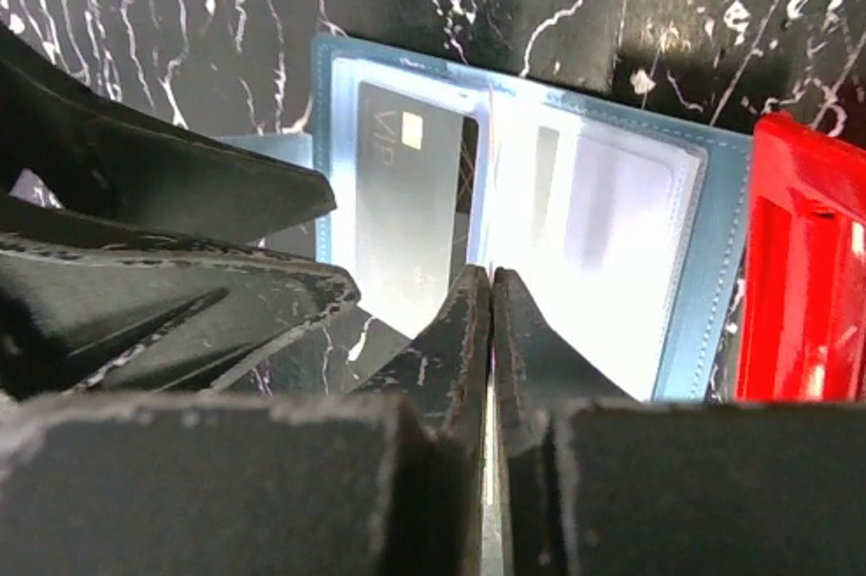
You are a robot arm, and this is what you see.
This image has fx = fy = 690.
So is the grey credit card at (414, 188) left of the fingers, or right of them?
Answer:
left
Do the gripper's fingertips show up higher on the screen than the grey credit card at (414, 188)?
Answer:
no
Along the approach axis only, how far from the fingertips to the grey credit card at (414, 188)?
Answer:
7.0 cm
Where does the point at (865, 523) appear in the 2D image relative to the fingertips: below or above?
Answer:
below
